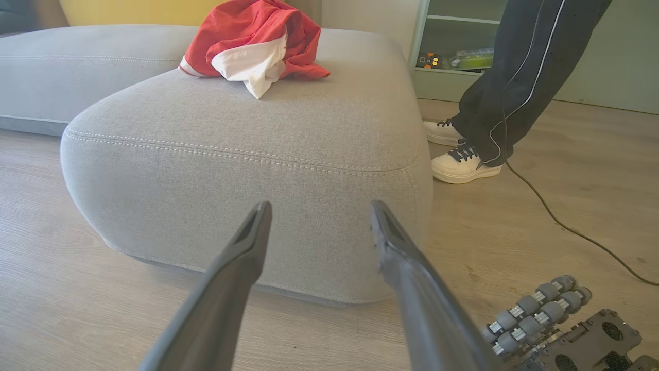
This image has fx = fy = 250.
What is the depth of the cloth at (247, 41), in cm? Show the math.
Actual size: about 19.9 cm
Edge pixels: (201, 25), (324, 68)
Apparent size = sqrt((324 - 201)^2 + (68 - 25)^2) = 130 px
Distance = focal length * actual size / apparent size = 250 * 19.9 / 130 = 38.3 cm
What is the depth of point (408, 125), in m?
0.353
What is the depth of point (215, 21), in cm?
38.6
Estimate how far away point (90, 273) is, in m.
0.531
